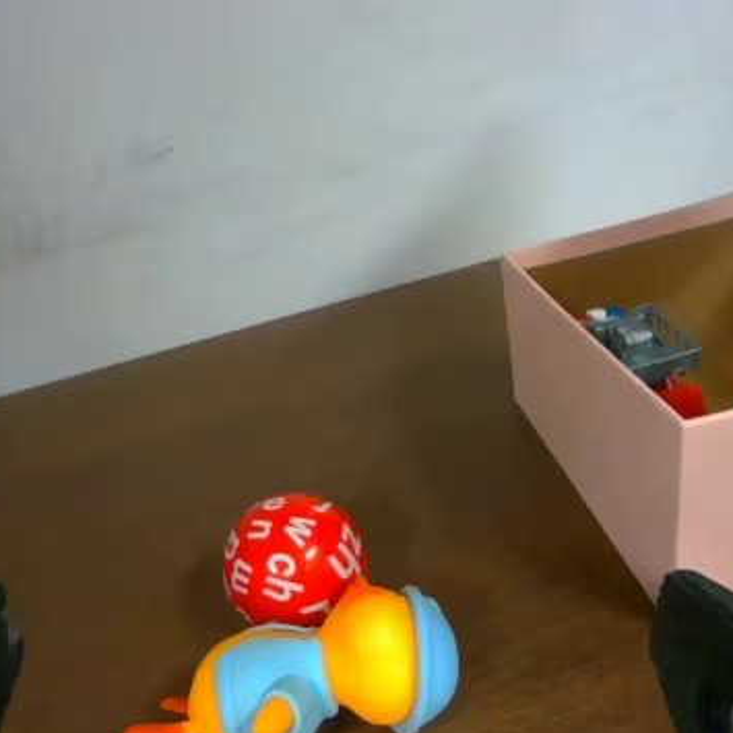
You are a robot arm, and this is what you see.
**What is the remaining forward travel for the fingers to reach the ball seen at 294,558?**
152mm.

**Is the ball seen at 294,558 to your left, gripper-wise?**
Yes.

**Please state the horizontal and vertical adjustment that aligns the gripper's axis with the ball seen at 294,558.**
Left: 20mm and down: 125mm.

